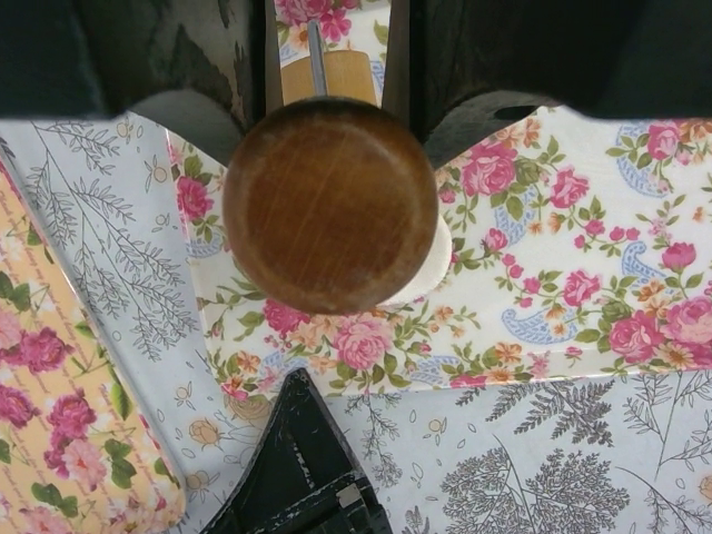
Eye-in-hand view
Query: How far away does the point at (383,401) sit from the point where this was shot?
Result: It's 28.9 centimeters away.
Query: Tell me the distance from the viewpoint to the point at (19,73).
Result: About 3.1 centimeters.
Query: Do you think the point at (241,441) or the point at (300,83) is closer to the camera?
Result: That would be the point at (300,83).
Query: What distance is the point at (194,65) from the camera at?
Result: The depth is 4.9 centimeters.
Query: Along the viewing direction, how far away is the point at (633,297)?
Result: Close to 26.2 centimeters.
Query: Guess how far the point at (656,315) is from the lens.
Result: The point at (656,315) sits about 26.2 centimeters away.
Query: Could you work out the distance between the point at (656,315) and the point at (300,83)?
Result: I'd say 21.9 centimeters.
